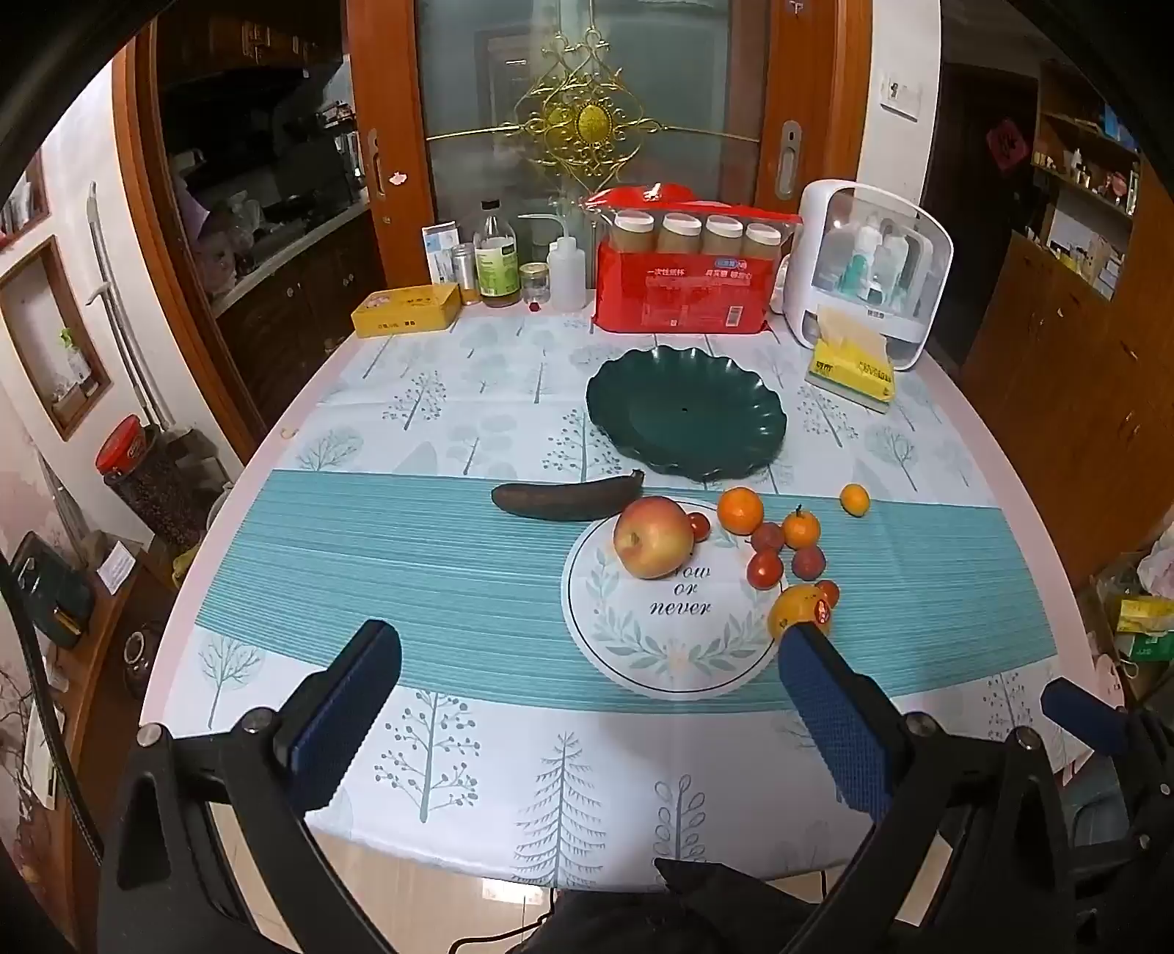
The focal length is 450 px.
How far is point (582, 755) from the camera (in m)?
0.29
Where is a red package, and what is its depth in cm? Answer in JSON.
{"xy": [646, 293], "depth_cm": 60.6}
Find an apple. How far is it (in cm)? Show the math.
Pixel: (654, 531)
Opposite edges: (635, 500), (671, 572)
Size in pixels = √((671 - 635)² + (572 - 500)²) = 80 px
True size ≈ 6.6 cm
Distance = focal length × true size / size in pixels = 450 × 6.6 / 80 = 37.1 cm
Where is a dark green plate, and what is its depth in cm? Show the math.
Pixel: (690, 415)
Opposite edges: (587, 389), (784, 434)
Size in pixels = √((784 - 587)² + (434 - 389)²) = 202 px
True size ≈ 24.0 cm
Distance = focal length × true size / size in pixels = 450 × 24.0 / 202 = 53.5 cm
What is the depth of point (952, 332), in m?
1.82
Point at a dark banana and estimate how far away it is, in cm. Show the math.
Pixel: (596, 498)
Opposite edges: (499, 507), (640, 492)
Size in pixels = √((640 - 499)² + (507 - 492)²) = 142 px
True size ≈ 13.6 cm
Distance = focal length × true size / size in pixels = 450 × 13.6 / 142 = 43.1 cm
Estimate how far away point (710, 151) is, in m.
0.61
